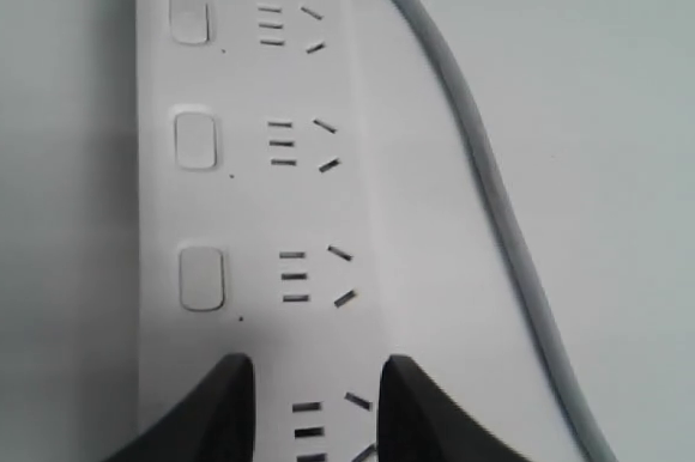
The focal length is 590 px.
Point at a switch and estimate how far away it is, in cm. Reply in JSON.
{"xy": [195, 128], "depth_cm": 17.3}
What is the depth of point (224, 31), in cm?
18.3
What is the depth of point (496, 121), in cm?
25.3
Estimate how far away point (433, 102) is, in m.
0.241
